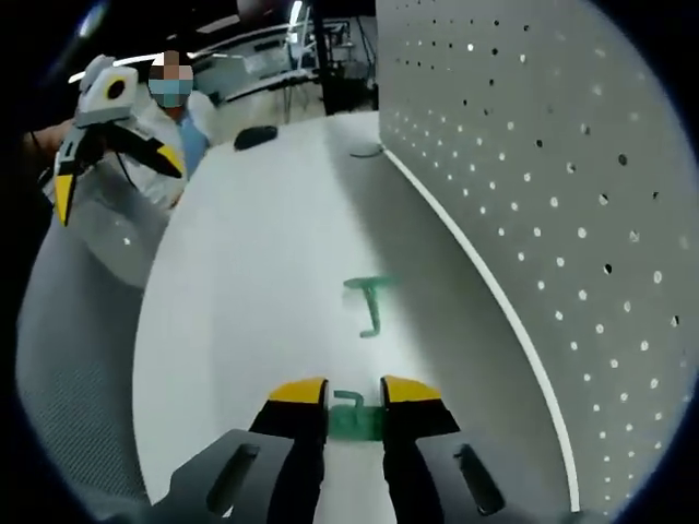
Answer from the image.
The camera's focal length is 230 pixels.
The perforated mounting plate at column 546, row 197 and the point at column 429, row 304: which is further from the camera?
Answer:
The point at column 429, row 304.
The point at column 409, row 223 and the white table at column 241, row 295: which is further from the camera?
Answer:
The point at column 409, row 223.
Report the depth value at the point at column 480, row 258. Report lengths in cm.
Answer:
19.0cm.
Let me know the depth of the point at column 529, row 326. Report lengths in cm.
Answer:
13.7cm.
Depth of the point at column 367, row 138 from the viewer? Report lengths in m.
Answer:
0.372m.
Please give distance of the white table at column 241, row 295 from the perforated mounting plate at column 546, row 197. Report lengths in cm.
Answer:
24.3cm.
